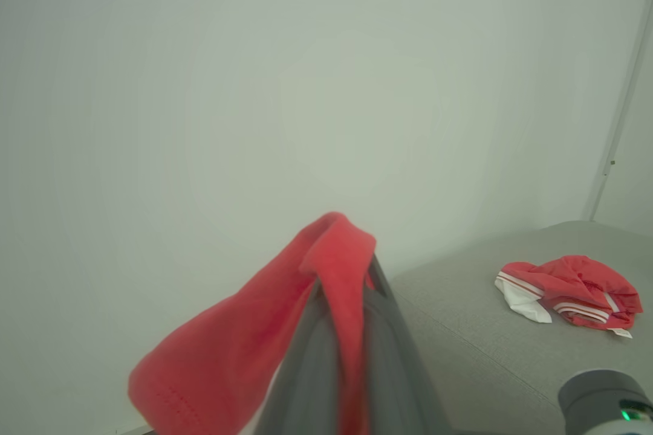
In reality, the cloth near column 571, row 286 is 11.6 centimetres wide.
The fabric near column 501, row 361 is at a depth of 45.4 centimetres.
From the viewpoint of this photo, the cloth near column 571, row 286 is 48.5 centimetres away.
